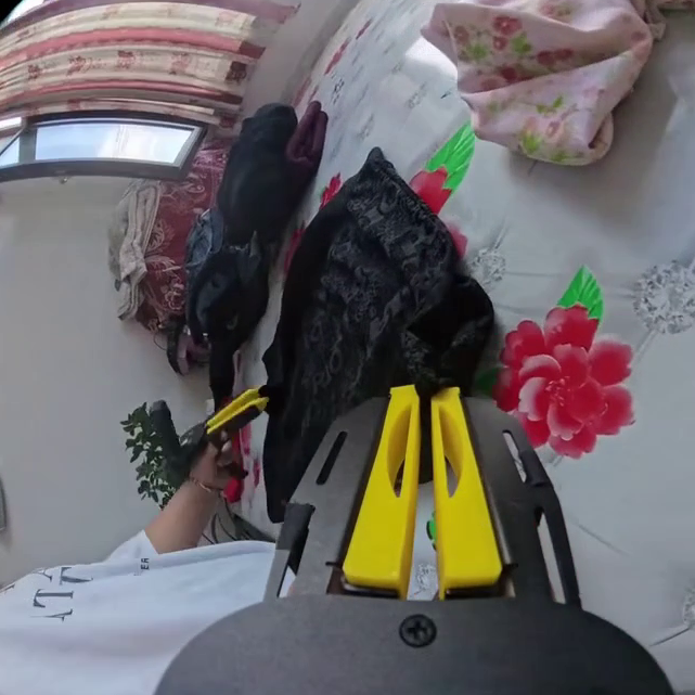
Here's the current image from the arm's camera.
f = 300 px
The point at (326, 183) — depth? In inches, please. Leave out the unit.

19

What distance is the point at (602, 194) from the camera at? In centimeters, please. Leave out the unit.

11

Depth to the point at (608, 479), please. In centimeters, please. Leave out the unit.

9

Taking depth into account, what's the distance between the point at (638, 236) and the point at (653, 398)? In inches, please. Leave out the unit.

3

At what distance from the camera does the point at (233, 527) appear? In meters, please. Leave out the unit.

1.25

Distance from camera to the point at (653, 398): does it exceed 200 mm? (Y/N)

N.

